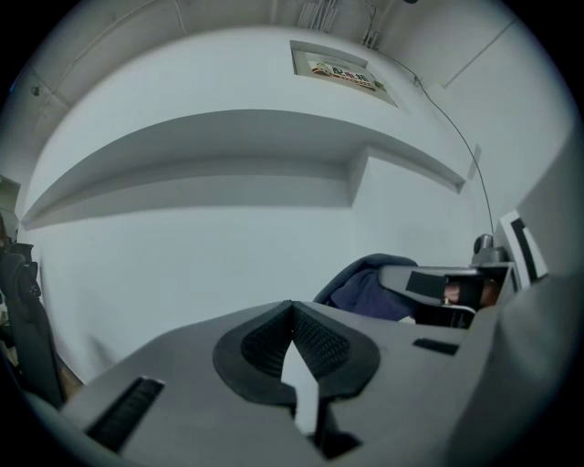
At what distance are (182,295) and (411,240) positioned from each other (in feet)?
2.114

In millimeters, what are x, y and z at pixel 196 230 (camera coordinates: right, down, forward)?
(-259, -9, 329)

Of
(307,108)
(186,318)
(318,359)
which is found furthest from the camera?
(186,318)

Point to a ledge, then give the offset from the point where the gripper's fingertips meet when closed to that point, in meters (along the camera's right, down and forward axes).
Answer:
(228, 150), offset (-0.188, -0.287, 0.225)

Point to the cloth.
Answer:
(369, 292)

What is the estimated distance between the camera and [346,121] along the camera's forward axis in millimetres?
247

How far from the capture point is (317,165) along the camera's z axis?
40.4cm

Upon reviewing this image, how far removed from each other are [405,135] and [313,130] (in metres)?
0.286

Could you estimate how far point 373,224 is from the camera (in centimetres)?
33.8

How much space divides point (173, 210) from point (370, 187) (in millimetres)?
559

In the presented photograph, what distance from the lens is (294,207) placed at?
0.378 meters

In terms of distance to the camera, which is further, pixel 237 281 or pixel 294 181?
pixel 294 181

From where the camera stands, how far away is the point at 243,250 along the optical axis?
344mm

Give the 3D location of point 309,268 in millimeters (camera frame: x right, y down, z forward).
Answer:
(47, 96, 366)

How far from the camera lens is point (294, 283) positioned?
0.355 meters

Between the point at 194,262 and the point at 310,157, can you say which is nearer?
the point at 194,262

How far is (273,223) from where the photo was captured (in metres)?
0.364

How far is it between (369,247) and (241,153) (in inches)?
17.94

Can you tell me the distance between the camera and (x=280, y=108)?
22.3cm
